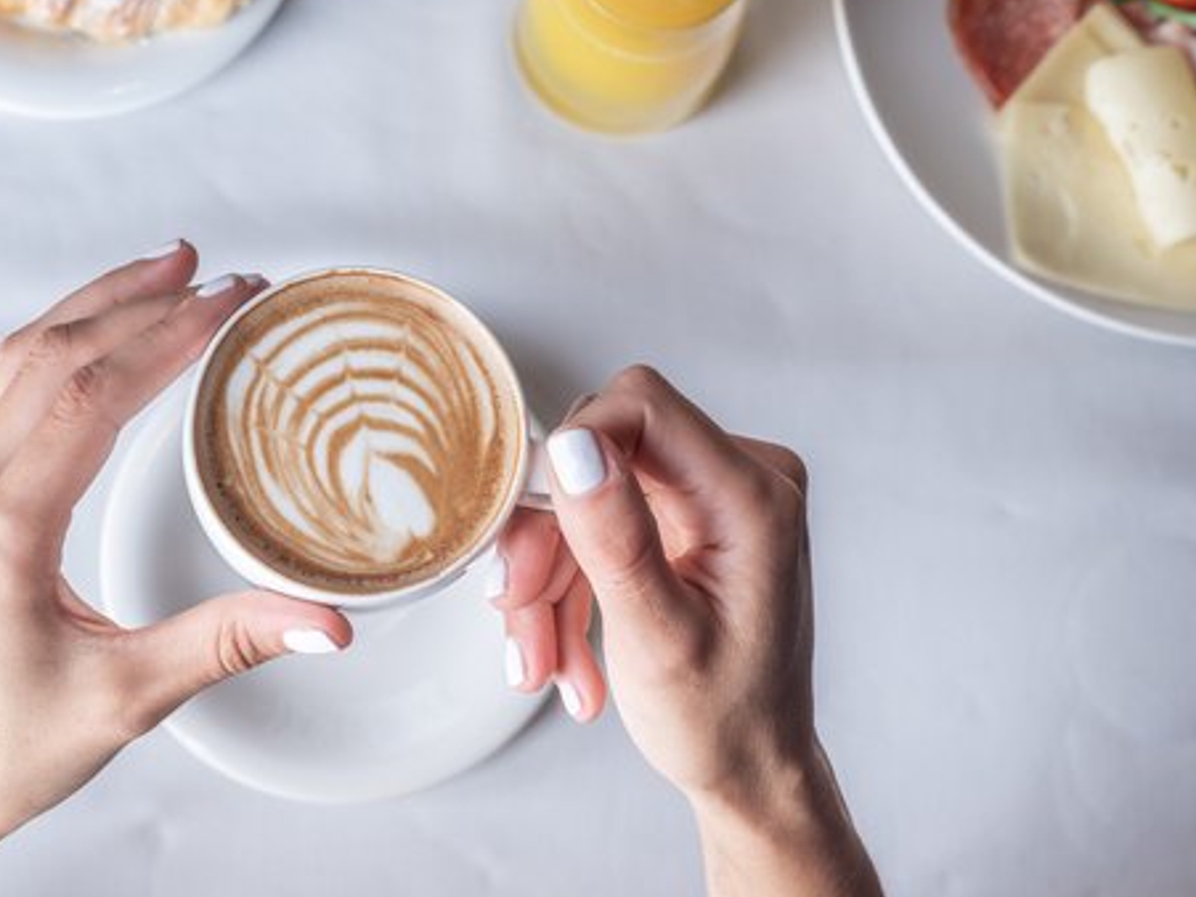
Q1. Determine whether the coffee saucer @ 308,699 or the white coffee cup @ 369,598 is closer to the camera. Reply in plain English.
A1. The closer one is the white coffee cup.

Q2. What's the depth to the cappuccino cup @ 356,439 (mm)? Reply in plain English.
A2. Roughly 728 mm from the viewpoint.

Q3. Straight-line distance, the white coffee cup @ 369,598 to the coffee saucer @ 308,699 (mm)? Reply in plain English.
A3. That's roughly 128 mm.

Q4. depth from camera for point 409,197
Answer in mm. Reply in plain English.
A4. That's 866 mm.

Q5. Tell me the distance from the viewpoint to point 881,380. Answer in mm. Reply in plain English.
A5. The camera is 868 mm from point 881,380.

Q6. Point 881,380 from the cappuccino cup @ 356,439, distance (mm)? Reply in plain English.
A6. Roughly 229 mm in a straight line.

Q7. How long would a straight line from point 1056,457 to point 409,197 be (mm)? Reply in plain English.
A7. That's roughly 241 mm.

